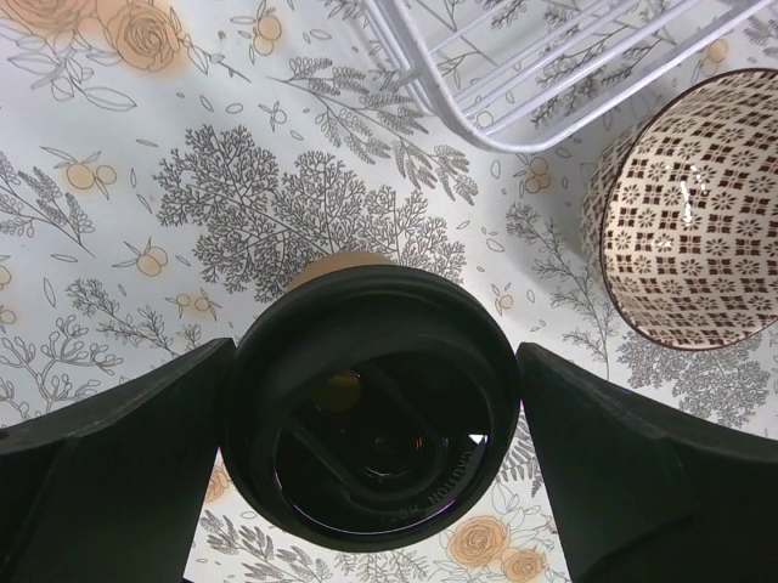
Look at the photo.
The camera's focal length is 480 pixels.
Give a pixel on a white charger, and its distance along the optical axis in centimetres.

Not visible

